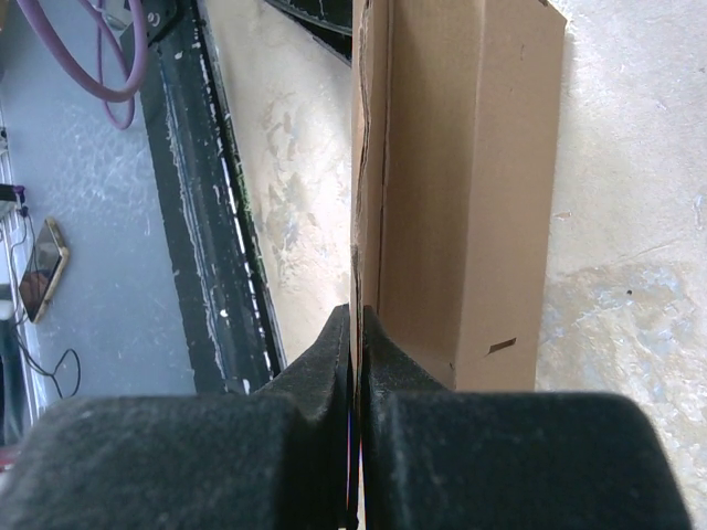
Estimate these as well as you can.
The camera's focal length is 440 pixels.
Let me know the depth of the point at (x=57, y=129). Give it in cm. Roughly 62.1 centimetres.
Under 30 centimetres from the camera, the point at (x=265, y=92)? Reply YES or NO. NO.
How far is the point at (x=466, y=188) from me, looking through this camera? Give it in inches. 6.4 inches or so.
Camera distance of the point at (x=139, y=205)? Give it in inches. Somewhere near 19.7 inches.
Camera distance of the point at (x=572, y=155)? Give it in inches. 9.8 inches.
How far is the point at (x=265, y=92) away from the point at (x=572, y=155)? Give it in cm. Around 27.0 centimetres, point to point.
